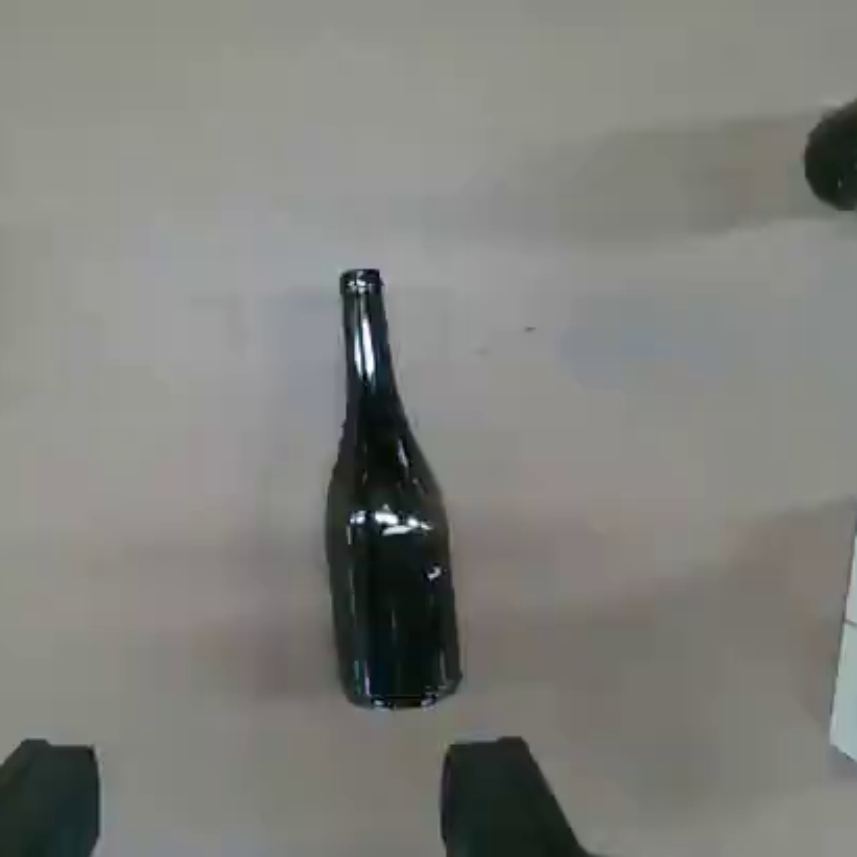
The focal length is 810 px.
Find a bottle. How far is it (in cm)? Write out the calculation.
Position in the image: (388, 534)
Edge pixels: (361, 269), (403, 707)
Size in the image = √((403 - 361)² + (707 - 269)²) = 440 px
Physical size ≈ 29.4 cm
Distance from the camera = focal length × physical size / size in the image = 810 × 29.4 / 440 = 54.1 cm
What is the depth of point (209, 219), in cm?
57.6
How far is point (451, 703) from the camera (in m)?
0.626
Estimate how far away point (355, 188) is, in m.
0.573
